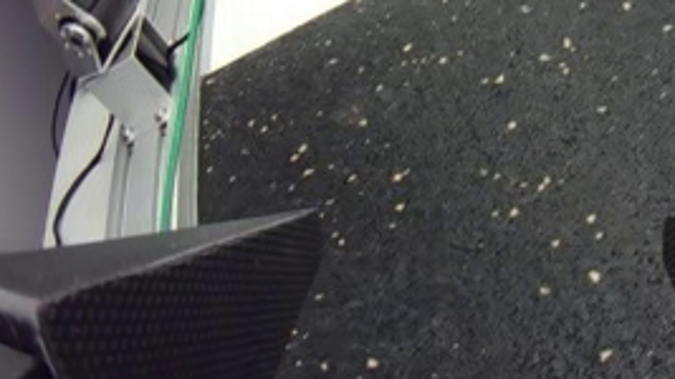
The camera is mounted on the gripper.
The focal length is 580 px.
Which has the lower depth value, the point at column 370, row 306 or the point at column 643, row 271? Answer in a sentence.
The point at column 643, row 271 sits closer.
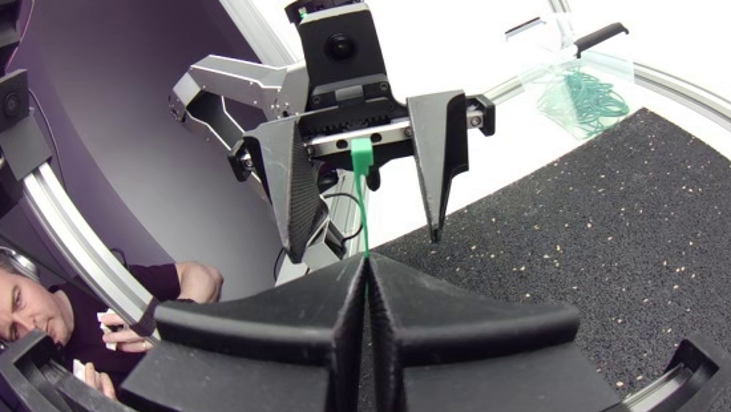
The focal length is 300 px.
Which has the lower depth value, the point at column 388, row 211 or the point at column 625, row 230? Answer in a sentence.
The point at column 625, row 230 sits closer.
